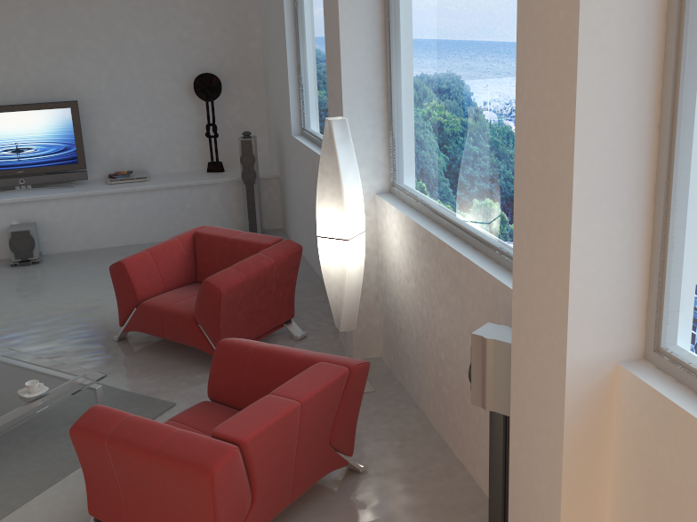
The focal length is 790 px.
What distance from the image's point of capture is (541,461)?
2954 millimetres

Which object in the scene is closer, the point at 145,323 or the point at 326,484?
the point at 326,484

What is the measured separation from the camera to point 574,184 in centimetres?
249

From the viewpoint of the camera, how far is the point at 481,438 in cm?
403

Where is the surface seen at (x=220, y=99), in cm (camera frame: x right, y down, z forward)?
(-149, -187, 906)

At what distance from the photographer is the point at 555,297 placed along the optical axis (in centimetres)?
270

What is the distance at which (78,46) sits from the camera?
849 centimetres

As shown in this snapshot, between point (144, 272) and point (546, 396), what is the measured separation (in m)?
3.81

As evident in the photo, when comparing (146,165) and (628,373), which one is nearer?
(628,373)

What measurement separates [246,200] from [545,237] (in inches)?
242

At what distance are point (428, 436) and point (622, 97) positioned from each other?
8.84 feet

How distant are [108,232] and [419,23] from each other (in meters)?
5.18

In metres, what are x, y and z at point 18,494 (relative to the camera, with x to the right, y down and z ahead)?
(-1.75, 1.24, 4.23)

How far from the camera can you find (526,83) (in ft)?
8.83

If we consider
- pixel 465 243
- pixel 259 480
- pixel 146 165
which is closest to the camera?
pixel 259 480

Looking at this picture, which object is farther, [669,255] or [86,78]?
[86,78]

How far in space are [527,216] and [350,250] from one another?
2137 millimetres

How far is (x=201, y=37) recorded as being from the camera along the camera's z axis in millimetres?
8808

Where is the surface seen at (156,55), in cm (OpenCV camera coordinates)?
(-214, -230, 873)

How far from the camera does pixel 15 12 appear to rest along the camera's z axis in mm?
8230

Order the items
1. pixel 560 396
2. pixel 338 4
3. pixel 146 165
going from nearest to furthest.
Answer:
pixel 560 396 < pixel 338 4 < pixel 146 165

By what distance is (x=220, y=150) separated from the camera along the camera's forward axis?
923cm

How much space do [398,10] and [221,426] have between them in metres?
2.79
